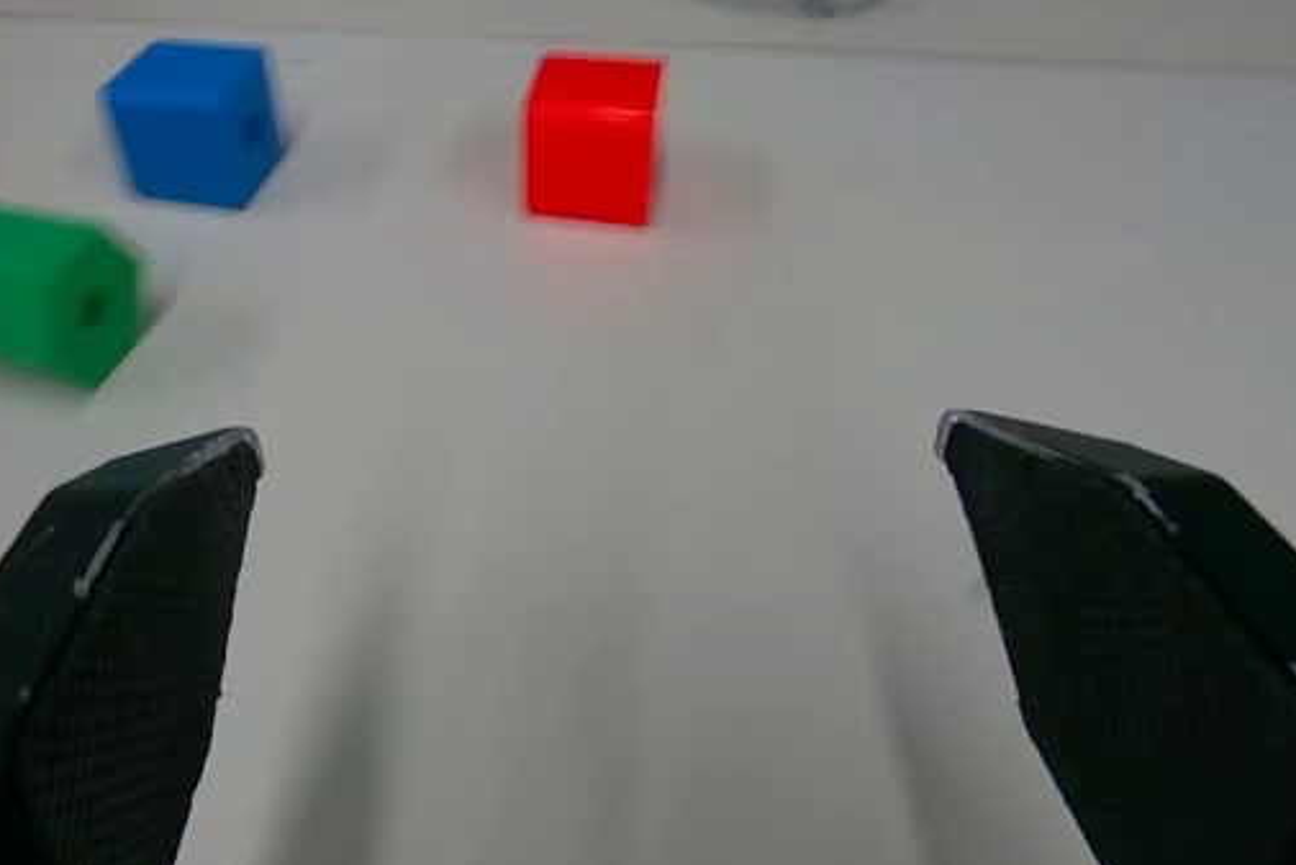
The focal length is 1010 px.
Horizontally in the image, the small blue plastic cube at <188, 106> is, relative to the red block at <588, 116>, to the left.
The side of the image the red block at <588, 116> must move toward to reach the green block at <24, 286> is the left.
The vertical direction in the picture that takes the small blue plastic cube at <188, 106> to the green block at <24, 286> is down.
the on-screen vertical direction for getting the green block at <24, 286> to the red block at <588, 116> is up
